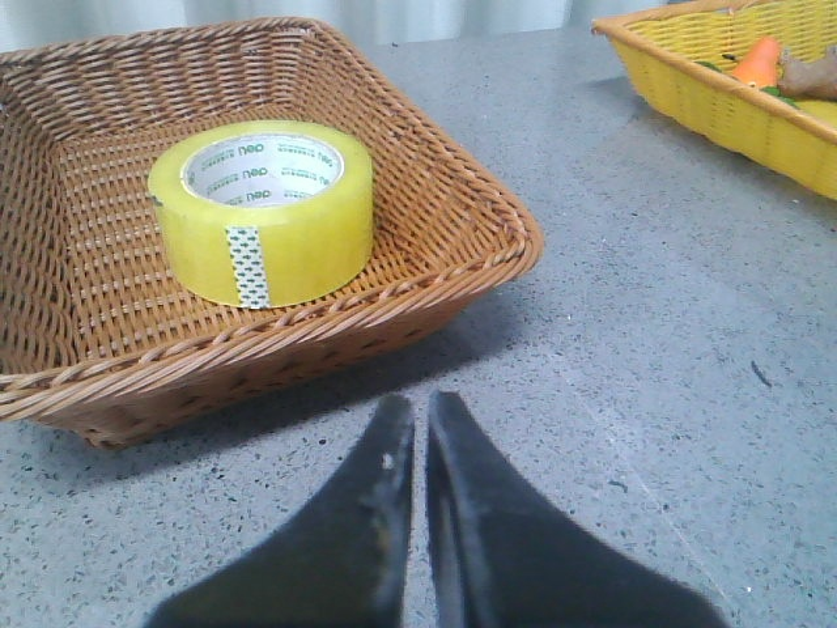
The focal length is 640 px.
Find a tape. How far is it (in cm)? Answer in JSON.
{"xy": [233, 255], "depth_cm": 30.0}
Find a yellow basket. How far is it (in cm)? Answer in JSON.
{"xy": [734, 25], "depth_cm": 56.2}
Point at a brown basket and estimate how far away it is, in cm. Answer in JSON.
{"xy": [140, 327], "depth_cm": 31.0}
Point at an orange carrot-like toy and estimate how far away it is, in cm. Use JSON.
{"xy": [756, 71], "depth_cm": 53.2}
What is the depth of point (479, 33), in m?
0.715
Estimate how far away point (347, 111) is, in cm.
43.1
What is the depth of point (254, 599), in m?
0.053
